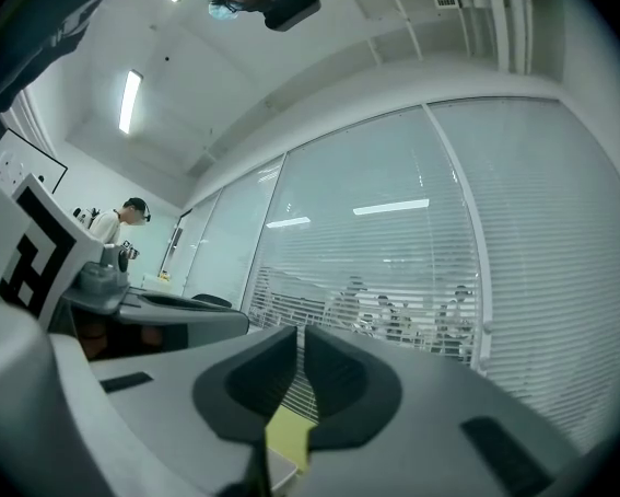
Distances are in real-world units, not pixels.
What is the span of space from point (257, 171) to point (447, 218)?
4.995 ft

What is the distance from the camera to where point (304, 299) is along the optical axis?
0.71 m

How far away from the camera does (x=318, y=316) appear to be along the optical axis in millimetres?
642

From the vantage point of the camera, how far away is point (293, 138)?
1.31 meters

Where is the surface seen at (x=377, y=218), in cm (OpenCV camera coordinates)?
(28.2, -12.4, 65.6)

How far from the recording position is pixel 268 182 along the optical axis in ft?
4.07

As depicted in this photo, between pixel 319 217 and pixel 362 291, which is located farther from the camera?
pixel 319 217

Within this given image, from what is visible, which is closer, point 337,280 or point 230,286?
point 337,280

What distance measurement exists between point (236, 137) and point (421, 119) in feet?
8.55

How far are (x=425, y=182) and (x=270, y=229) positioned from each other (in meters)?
0.85

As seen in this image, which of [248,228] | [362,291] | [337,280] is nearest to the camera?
[362,291]

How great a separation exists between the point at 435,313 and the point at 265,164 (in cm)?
162.3

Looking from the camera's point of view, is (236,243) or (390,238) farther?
(236,243)

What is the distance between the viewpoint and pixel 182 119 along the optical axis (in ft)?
5.81

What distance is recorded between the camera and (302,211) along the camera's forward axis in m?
0.91

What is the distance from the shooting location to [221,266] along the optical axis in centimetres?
114.9

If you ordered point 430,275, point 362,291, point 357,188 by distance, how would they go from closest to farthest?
point 430,275, point 362,291, point 357,188

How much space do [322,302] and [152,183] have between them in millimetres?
3921

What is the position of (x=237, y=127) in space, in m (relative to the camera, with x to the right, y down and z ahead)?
(-1.092, -1.859, 2.056)

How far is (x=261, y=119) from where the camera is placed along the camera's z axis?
193.5 centimetres

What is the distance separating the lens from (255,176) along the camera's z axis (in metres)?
1.43

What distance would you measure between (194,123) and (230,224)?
213.8cm

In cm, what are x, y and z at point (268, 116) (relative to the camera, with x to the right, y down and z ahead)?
(-56.2, -183.8, 188.7)
